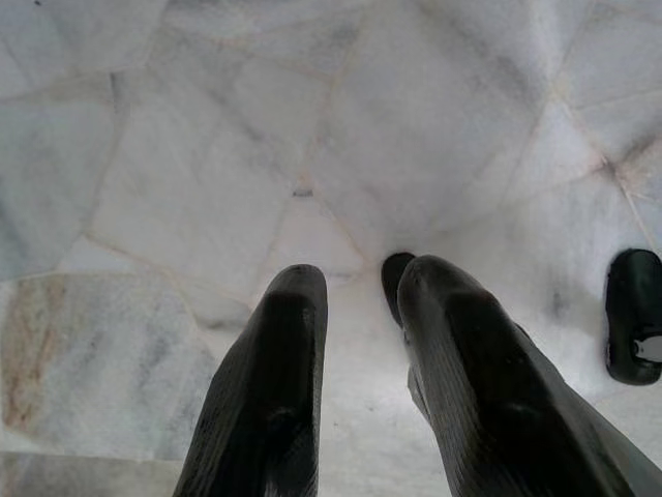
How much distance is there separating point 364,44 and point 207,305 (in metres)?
0.505

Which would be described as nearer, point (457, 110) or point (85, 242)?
point (457, 110)

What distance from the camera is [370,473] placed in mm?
673

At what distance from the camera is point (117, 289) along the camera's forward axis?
728mm

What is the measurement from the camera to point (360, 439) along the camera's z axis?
2.214 feet

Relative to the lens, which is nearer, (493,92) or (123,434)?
(493,92)

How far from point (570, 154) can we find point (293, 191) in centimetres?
43.6

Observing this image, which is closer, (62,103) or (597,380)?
(597,380)

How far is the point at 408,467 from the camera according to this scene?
66.6cm

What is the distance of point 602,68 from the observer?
63.1cm

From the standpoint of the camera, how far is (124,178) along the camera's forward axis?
2.391 ft

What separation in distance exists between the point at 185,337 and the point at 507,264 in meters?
0.542

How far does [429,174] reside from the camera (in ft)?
2.162

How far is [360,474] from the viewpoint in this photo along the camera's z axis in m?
0.675

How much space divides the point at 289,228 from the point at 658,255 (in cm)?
56.4

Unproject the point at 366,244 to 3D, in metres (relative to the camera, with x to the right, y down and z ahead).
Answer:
(0.053, -0.004, 0.669)

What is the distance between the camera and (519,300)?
0.640 meters

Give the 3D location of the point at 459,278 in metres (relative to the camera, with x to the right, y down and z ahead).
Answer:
(0.025, 0.006, 0.084)

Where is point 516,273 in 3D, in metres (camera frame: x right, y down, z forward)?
(0.283, 0.041, 0.641)

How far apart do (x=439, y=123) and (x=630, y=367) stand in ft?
1.521

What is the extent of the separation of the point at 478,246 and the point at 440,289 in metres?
0.604
